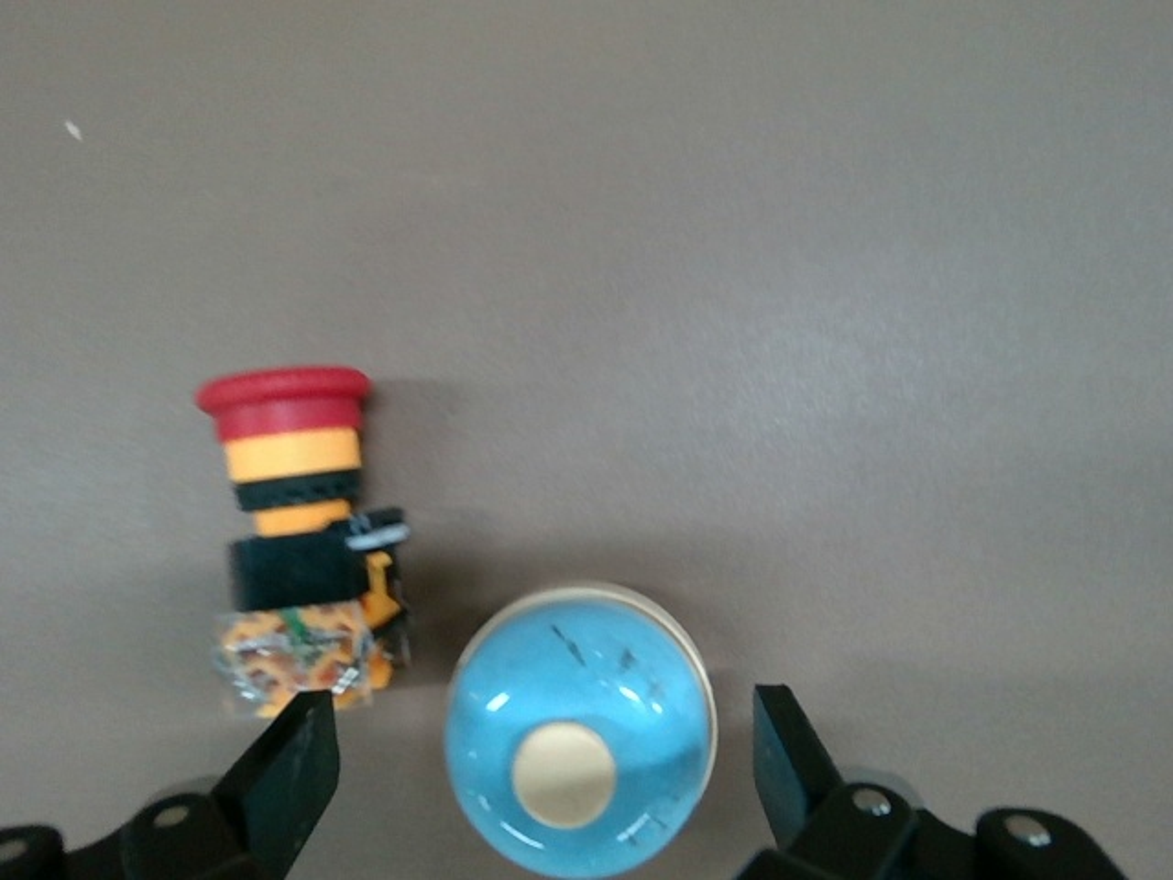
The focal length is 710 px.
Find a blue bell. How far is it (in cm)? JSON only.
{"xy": [580, 739], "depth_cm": 14.4}
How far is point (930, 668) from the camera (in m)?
0.171
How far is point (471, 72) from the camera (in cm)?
19.1
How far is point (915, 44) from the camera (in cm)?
18.2
